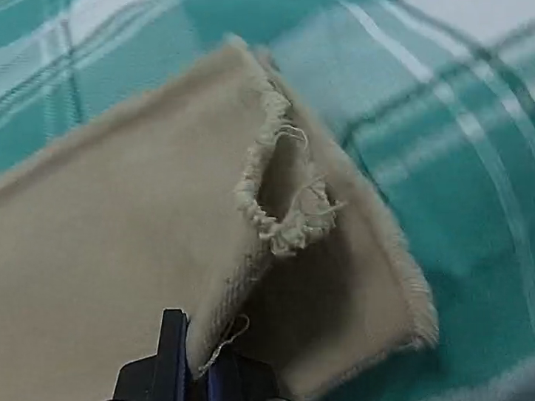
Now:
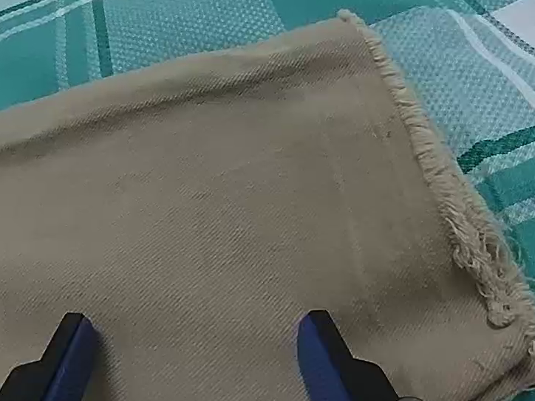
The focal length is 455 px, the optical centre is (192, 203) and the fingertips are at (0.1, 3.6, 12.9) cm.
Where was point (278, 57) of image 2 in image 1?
[172, 85]
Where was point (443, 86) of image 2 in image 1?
[329, 77]
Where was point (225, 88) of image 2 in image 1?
[136, 117]
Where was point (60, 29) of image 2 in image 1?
[48, 104]
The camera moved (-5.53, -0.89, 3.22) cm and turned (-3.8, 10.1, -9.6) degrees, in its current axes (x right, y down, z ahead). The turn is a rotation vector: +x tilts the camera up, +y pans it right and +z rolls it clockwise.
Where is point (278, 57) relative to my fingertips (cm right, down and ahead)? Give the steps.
Match in image 1: (172, 85)
Lens distortion: small
Without the rotation = (172, 85) rotated by (3.8, -10.1, 9.6) degrees = (113, 41)
Disparity in x = 113 - 278 = -165 px
Pixels from centre = 113 - 192 = -79 px
Depth = (focal length * move right - pixels from centre * move ahead) / disparity = (455 * (-5.53) - (-79) * 3.22) / (-165) = (-2516.15 - (-254.38)) / (-165) = -2261.77 / (-165) = 13.7 cm
Right of the camera ≈ 2.7 cm
Down from the camera ≈ -4.7 cm
Offset = (right, down, depth) - fingertips = (2.7, -4.7, 13.7) - (0.1, 3.6, 12.9) = (2.6, -8.3, 0.8) cm
Between the fingers? no
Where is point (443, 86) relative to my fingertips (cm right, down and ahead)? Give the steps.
Match in image 1: (329, 77)
Lens distortion: too large to triangulate
Depth by eye ≈ 14.0 cm
Right of the camera ≈ 8.9 cm
Down from the camera ≈ -4.2 cm
Offset = (right, down, depth) - fingertips = (8.9, -4.2, 14.0) - (0.1, 3.6, 12.9) = (8.8, -7.8, 1.1) cm
Between the fingers? no
